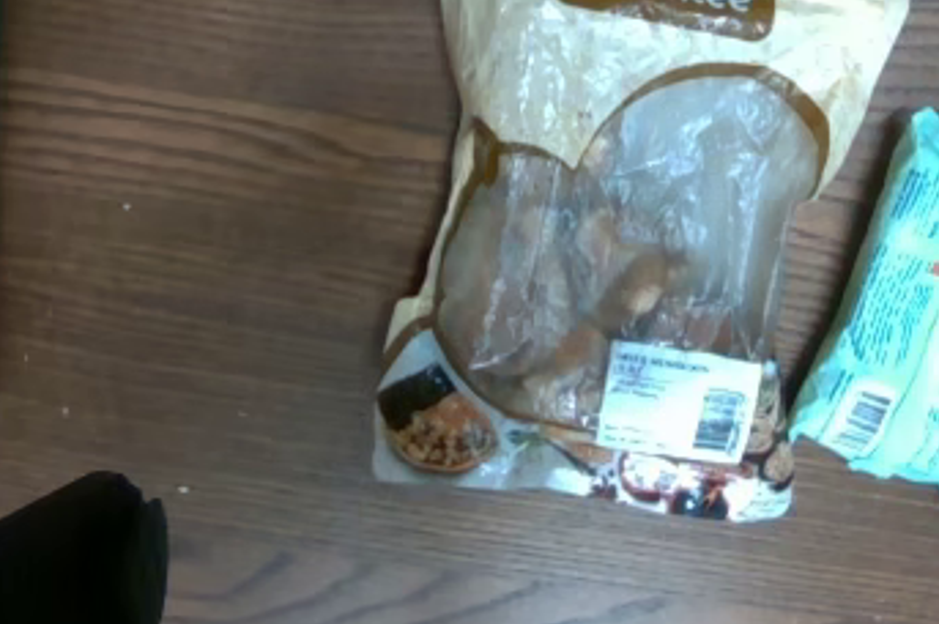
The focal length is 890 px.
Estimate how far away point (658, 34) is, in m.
0.28
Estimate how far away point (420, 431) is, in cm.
29.6
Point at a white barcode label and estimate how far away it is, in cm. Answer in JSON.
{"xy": [677, 400], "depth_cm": 28.6}
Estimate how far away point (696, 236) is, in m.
0.28
